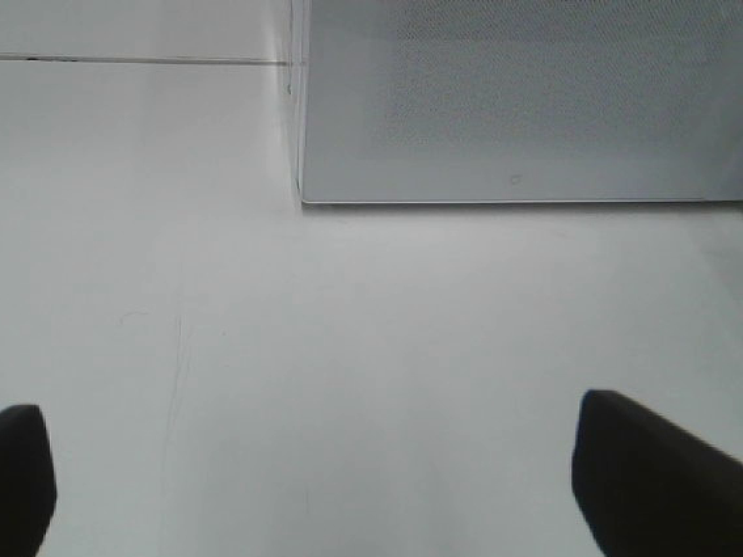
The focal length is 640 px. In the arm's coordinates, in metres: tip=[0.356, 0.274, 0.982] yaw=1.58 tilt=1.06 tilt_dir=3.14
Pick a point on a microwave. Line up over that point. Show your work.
Microwave: at (522, 93)
Spot straight below the gripper: below the image
Error right in the image ≈ 0.147 m
Error up in the image ≈ 0.339 m
Image right, in the arm's axes = (cos(yaw), sin(yaw)) = (cos(1.58), sin(1.58)) = (-0.009, 1.000)
Image up, in the arm's axes = (-sin(yaw), cos(yaw)) = (-1.000, -0.009)
Move = error right × image right + error up × image up = 0.147 × (-0.009, 1.000) + 0.339 × (-1.000, -0.009) = (-0.340, 0.144) m
Target = tip + move = (0.356, 0.274) + (-0.340, 0.144) = (0.016, 0.418) m
Length of the move = √((-0.340)² + 0.144²) = 0.369 m
Lined up before moving (within 0.02 m)? 0.369 ≥ 0.02, so no
